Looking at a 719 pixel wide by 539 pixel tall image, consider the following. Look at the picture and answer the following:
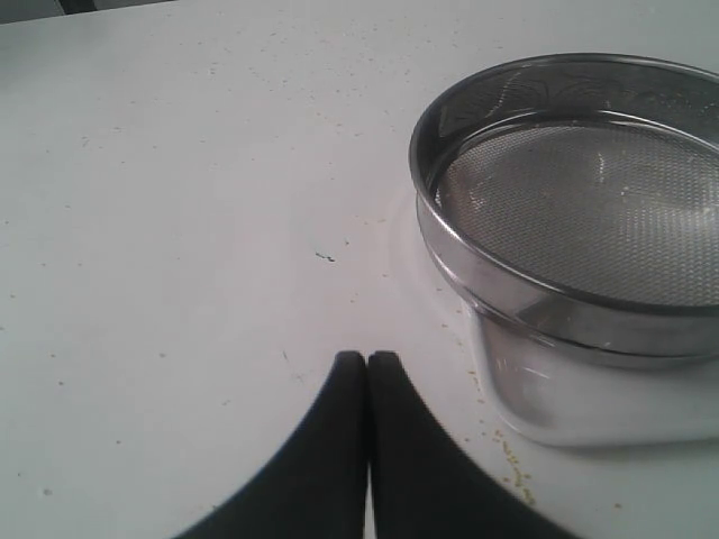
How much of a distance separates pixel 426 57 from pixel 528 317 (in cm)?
32.3

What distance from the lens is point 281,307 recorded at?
30.2 cm

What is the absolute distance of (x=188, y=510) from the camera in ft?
0.749

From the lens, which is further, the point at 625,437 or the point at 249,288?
the point at 249,288

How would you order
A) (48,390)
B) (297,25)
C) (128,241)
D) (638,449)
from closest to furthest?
(638,449), (48,390), (128,241), (297,25)

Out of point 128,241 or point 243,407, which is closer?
point 243,407

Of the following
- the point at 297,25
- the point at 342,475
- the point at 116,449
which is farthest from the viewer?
the point at 297,25

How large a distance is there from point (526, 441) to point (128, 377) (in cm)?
19.2

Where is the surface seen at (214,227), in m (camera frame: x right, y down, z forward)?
(-0.093, -0.011, 0.357)

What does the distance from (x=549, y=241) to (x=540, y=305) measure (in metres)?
0.083

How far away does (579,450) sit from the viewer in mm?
229

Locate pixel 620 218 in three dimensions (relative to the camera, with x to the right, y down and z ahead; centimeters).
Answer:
(14.7, -1.5, 31.2)

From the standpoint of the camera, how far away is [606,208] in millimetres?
319

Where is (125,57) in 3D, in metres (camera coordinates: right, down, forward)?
(-0.236, -0.190, 0.567)

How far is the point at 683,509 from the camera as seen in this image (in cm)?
20.9

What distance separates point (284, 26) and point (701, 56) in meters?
0.385

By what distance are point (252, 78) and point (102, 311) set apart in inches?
10.80

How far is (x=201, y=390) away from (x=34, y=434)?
3.09 inches

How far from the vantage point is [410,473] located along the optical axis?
7.2cm

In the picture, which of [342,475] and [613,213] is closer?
[342,475]

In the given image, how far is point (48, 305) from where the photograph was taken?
1.057 ft

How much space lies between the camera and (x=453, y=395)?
0.253m

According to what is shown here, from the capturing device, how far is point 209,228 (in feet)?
1.171
